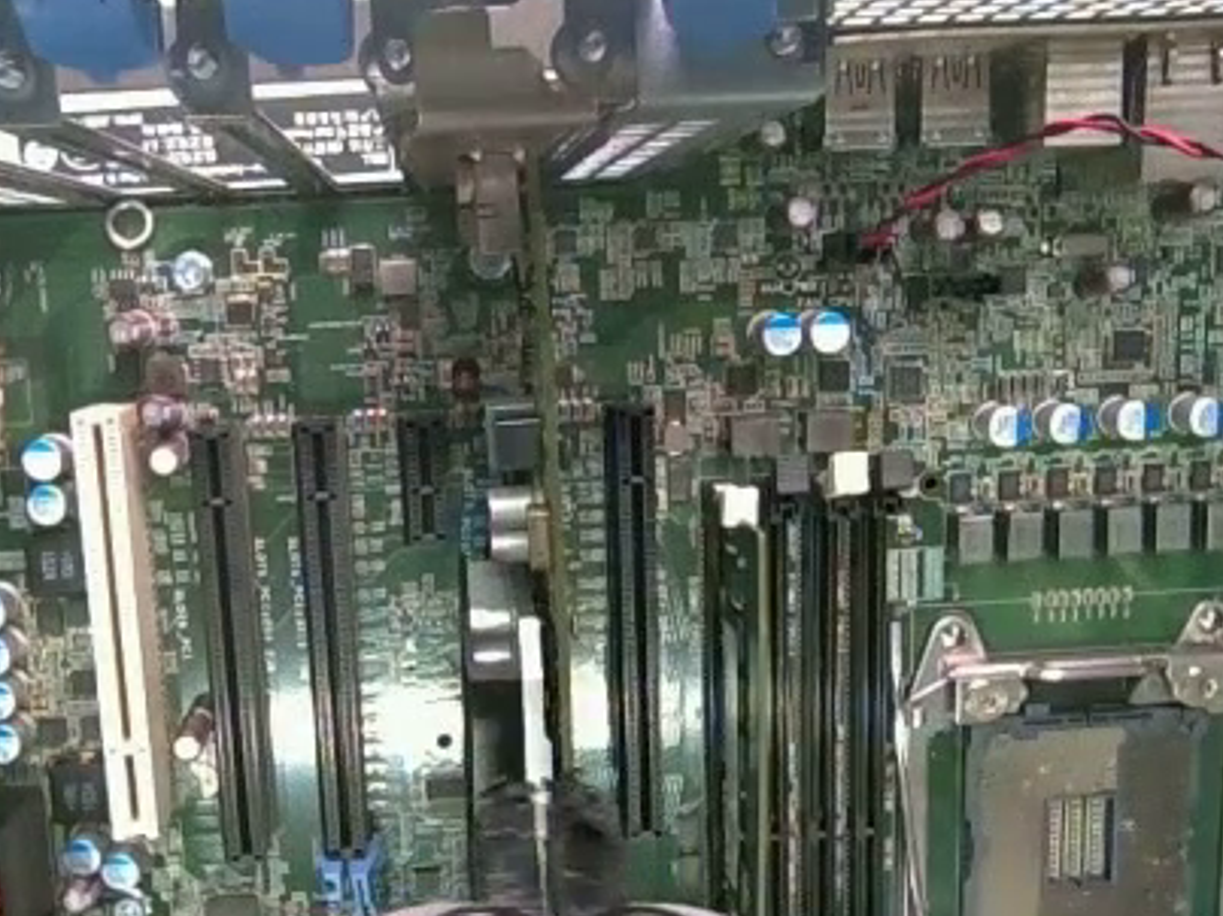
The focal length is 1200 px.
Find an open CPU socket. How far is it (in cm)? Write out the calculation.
Location: (1078, 829)
Edge pixels: (969, 840), (1218, 840)
Size in the image = 1218 − 969 = 249 px
Real size ≈ 5.5 cm
Distance from the camera = focal length × real size / size in the image = 1200 × 5.5 / 249 = 26.5 cm
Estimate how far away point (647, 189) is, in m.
0.235
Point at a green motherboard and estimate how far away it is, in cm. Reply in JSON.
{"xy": [945, 544], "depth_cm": 24.7}
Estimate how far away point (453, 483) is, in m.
0.241
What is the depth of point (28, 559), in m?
0.237
